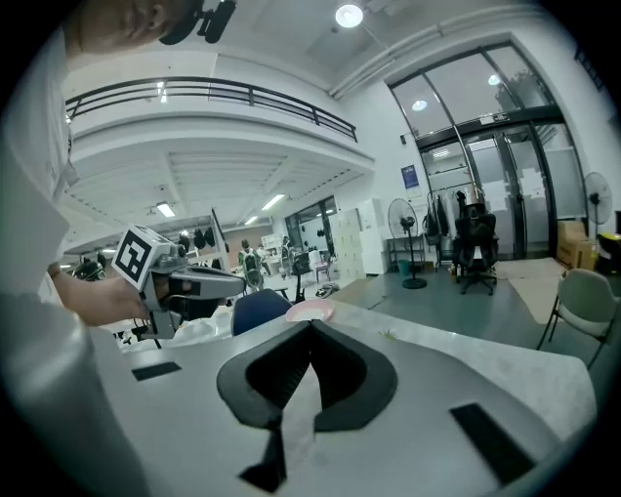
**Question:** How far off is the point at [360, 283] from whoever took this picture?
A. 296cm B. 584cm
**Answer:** A.

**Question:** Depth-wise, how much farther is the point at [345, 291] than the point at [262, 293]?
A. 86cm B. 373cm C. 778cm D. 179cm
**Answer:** D.

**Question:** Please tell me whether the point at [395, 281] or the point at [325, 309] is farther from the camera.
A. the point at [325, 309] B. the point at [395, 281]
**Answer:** B.

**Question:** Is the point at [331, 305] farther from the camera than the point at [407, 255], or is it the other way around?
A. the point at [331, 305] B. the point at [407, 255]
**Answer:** B.

